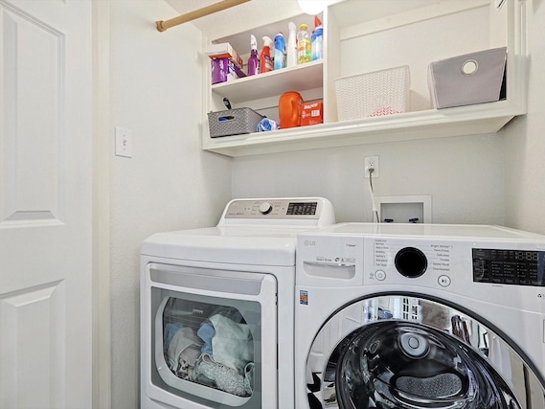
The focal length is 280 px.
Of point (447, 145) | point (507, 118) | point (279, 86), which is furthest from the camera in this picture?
point (279, 86)

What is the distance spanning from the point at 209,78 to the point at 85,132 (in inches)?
32.3

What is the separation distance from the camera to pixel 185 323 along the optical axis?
111cm

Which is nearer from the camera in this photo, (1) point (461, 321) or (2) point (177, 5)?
(1) point (461, 321)

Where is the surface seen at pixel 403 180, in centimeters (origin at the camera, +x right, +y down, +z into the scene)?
(69, -12, 143)

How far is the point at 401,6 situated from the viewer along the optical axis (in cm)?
139

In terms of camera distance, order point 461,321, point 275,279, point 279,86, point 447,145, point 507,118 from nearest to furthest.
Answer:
1. point 461,321
2. point 275,279
3. point 507,118
4. point 447,145
5. point 279,86

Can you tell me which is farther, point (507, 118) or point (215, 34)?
point (215, 34)

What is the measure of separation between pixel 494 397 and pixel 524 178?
2.50ft

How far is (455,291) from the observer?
670mm

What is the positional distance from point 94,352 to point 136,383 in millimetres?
287

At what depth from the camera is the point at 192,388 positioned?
1.06 m

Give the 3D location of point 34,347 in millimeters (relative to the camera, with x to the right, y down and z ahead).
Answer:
(-745, 448, 914)

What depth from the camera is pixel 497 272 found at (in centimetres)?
64

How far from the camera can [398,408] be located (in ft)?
2.79

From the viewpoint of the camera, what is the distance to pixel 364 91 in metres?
1.24

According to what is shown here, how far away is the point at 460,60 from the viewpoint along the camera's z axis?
100 cm

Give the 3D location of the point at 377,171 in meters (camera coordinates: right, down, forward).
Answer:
(0.57, -0.18, 1.48)

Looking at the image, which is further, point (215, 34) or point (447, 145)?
point (215, 34)

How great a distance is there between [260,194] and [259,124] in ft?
1.52

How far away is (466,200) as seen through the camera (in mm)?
1303

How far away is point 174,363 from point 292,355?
1.81 ft

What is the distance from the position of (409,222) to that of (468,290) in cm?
79
